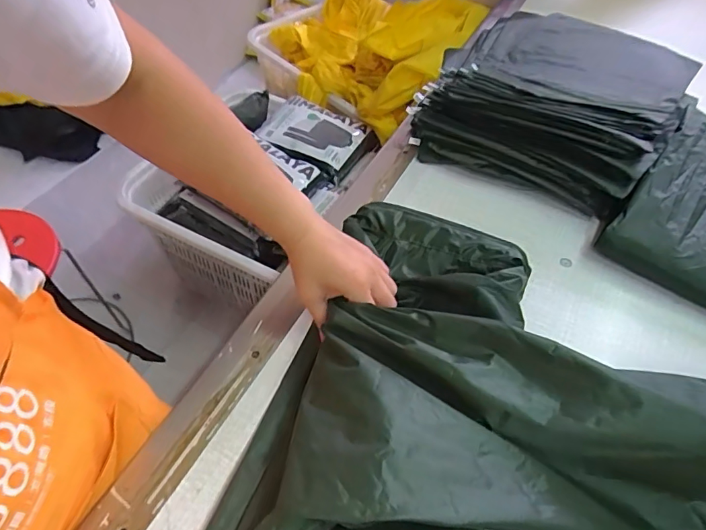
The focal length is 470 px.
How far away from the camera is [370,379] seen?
365 mm

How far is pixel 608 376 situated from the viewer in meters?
0.356

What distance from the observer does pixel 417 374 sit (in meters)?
0.372

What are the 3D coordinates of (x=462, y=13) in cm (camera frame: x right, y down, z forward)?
(30.4, -69.7, 130.8)

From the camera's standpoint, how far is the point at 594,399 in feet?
1.157

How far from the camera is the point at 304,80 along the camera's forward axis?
4.816 feet

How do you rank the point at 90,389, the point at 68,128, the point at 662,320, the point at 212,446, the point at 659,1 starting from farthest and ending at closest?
1. the point at 68,128
2. the point at 659,1
3. the point at 662,320
4. the point at 212,446
5. the point at 90,389

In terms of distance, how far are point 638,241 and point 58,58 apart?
0.561m

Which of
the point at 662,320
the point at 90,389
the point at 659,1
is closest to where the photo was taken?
the point at 90,389

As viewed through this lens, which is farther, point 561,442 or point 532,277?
point 532,277

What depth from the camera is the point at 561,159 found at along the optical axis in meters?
0.596

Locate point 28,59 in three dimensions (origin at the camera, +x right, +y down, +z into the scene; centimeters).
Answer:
(-16.1, -10.2, 23.5)

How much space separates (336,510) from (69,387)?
0.722ft

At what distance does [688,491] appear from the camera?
0.346 m

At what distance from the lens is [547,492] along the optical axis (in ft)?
1.097

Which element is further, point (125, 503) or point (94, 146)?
point (94, 146)

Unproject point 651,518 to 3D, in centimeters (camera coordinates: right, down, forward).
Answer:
(22.6, 19.2, 35.8)

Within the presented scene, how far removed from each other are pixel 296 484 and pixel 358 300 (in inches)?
6.44

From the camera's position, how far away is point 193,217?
1197 mm

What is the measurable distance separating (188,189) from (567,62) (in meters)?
0.852

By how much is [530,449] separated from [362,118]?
3.518 ft

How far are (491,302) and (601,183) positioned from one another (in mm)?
267

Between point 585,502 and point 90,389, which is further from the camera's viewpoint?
point 90,389
